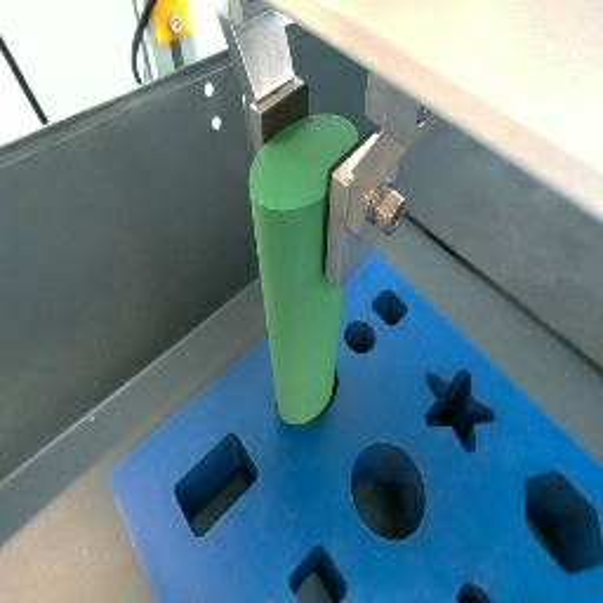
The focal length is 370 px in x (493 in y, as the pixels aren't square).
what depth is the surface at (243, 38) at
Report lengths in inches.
5 inches

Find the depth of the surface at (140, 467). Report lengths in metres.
0.22 metres

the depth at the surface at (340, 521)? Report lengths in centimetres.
20 centimetres

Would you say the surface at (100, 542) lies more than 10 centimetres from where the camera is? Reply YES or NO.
YES

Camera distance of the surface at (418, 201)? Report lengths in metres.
0.40 metres

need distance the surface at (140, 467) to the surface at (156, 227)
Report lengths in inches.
5 inches

